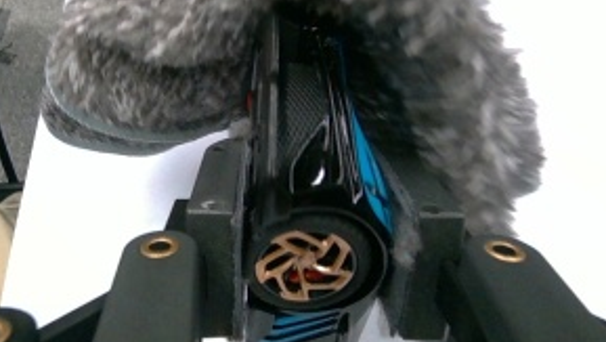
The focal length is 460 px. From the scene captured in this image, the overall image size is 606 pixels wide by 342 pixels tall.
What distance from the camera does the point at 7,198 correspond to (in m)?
0.36

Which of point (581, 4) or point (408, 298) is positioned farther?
point (581, 4)

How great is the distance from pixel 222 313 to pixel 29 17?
1442 millimetres

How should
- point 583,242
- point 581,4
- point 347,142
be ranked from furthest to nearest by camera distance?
point 581,4 → point 583,242 → point 347,142

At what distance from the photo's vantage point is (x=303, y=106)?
3.23 inches

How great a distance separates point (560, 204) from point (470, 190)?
0.19 m

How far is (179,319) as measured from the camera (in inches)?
2.20

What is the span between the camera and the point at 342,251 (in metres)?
0.08

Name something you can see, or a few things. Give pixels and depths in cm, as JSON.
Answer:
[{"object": "toy car", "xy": [308, 204], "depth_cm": 7.7}]

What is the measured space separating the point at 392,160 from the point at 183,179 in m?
0.16

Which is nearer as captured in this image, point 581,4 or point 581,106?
point 581,106

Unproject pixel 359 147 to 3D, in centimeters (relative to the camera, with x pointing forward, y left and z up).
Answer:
(8.3, -1.0, 0.4)

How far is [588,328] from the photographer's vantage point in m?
0.06

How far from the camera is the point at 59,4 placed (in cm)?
125.1

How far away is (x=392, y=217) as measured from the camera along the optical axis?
8.0 cm

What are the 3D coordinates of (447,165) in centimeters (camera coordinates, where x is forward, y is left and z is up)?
(8.5, -2.6, 0.1)

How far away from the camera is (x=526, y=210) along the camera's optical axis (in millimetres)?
243
